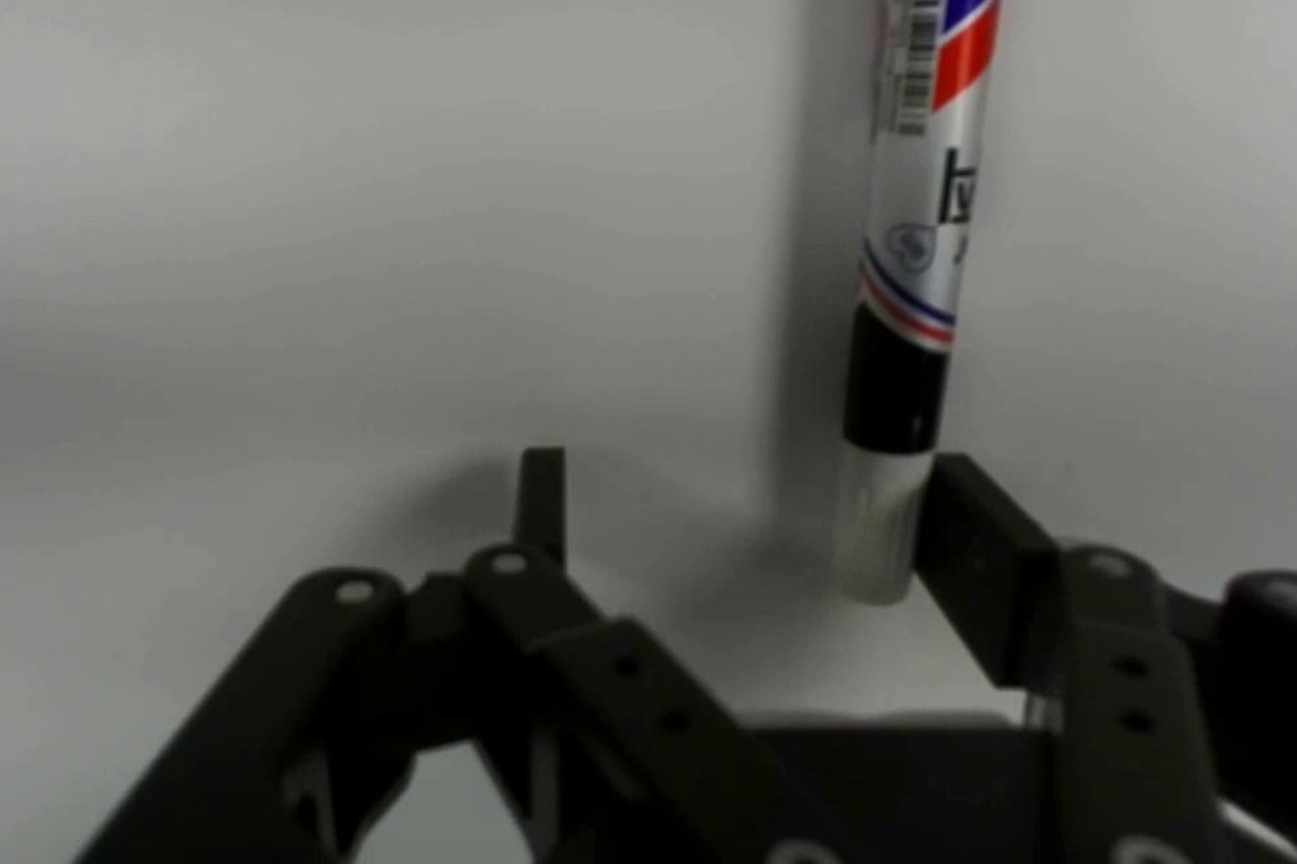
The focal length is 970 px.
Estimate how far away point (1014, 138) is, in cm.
14.9
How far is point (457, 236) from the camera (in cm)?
16.2
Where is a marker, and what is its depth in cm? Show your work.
Location: (926, 195)
Opposite edges: (861, 247), (963, 260)
Apparent size = sqrt((963 - 861)**2 + (260 - 247)**2) = 103 px
True size ~ 1.4 cm
Depth = focal length * true size / apparent size = 970 * 1.4 / 103 = 13.2 cm
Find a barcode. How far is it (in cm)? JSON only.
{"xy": [918, 35], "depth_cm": 13.2}
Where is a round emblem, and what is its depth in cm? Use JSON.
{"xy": [912, 247], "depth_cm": 14.0}
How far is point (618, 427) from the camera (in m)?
0.17
